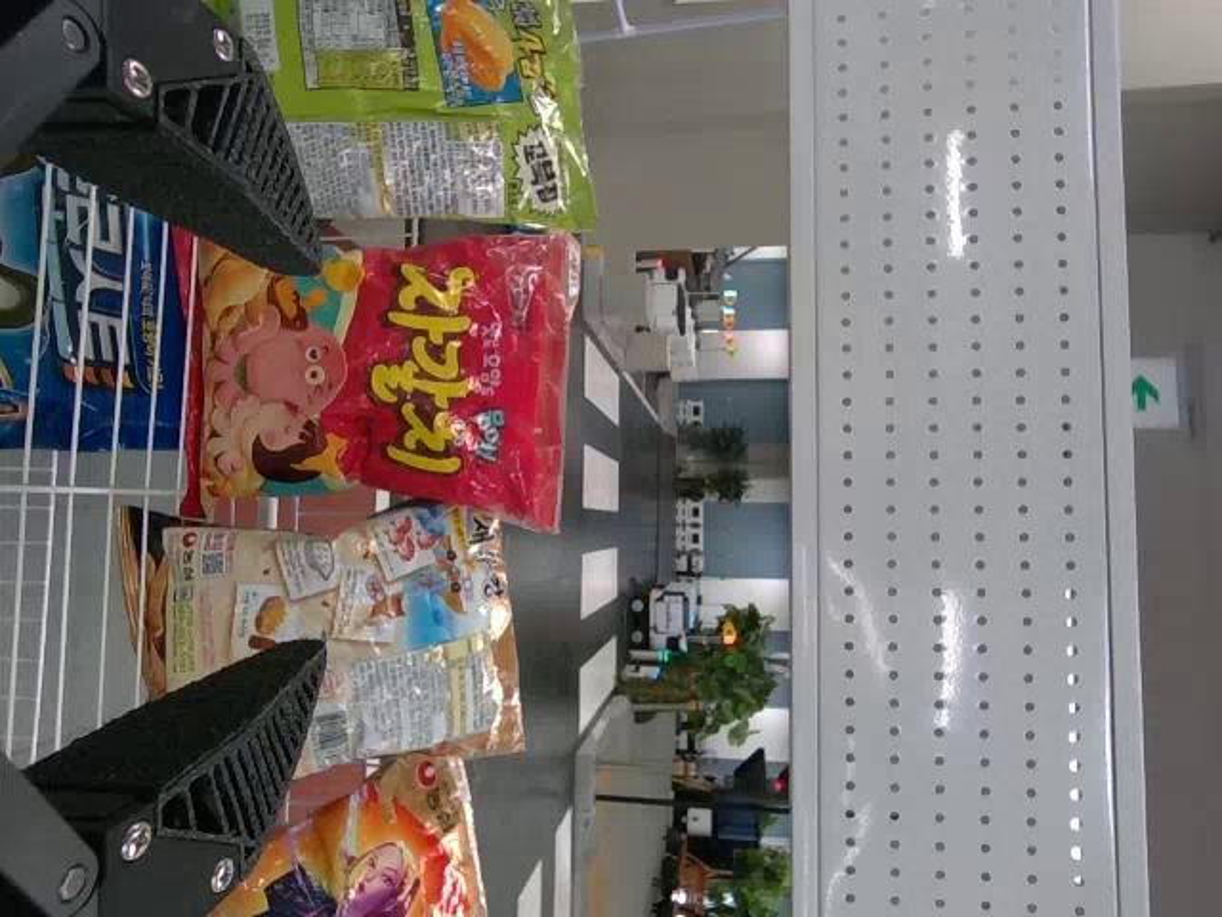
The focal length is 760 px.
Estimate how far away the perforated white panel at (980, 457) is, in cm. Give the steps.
Actual size ≈ 19.2 cm
Opposite edges: (794, 460), (1133, 456)
Apparent size = √((1133 − 794)² + (460 − 456)²) = 339 px
Distance from the camera = focal length × actual size / apparent size = 760 × 19.2 / 339 = 43.0 cm
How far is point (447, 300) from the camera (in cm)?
42.5
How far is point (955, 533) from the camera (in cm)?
43.6
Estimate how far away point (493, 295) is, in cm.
43.6
